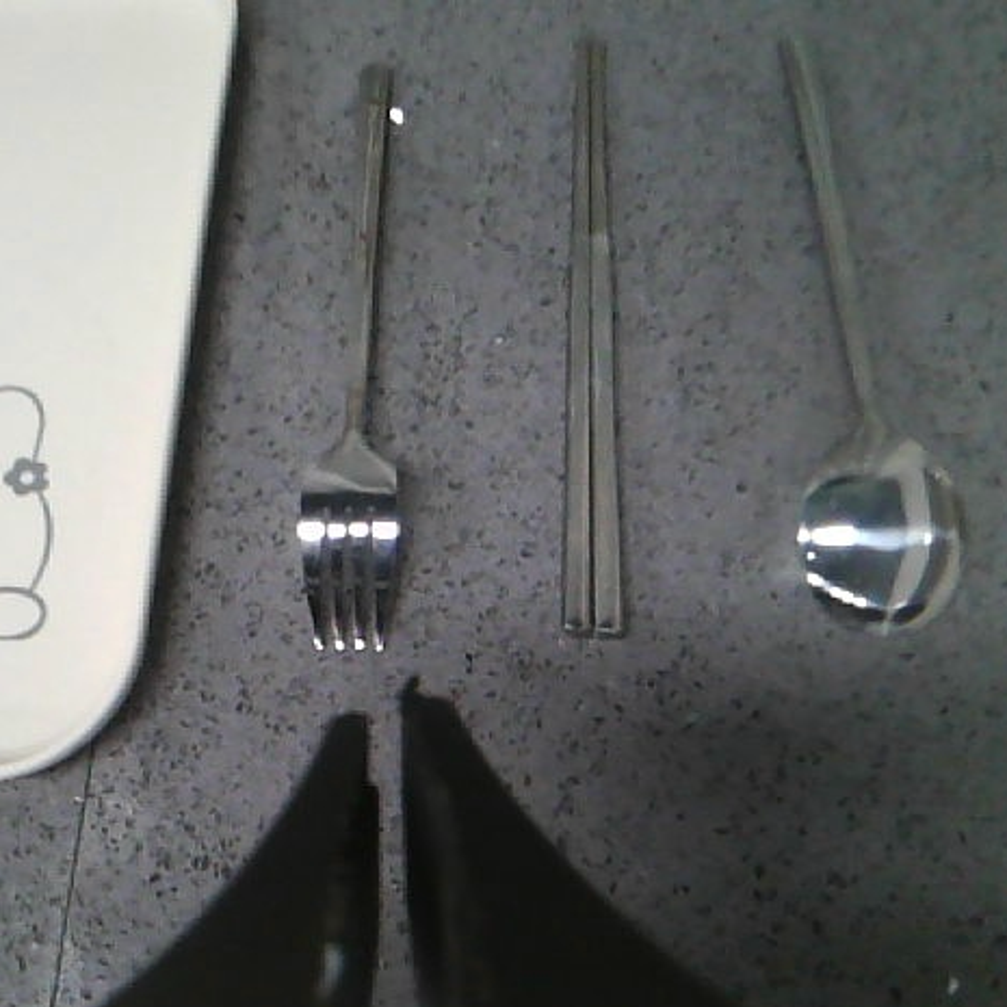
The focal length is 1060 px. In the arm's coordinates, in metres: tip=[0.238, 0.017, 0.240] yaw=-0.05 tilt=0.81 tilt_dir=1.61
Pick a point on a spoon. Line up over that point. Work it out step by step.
Spoon: pixel (882, 507)
Where the gripper would land: (454, 897)
Error right in the image ≈ 0.107 m
Error up in the image ≈ 0.085 m
Image right, in the arm's axes = (cos(yaw), sin(yaw)) = (cos(-0.05), sin(-0.05)) = (0.999, -0.050)
Image up, in the arm's axes = (-sin(yaw), cos(yaw)) = (0.050, 0.999)
Move = error right × image right + error up × image up = 0.107 × (0.999, -0.050) + 0.085 × (0.050, 0.999) = (0.111, 0.080) m
Goal = tip + move = (0.238, 0.017) + (0.111, 0.080) = (0.349, 0.097) m
Length of the move = √(0.111² + 0.080²) = 0.137 m
Lined up already (within 0.02 m)? 0.137 ≥ 0.02, so no
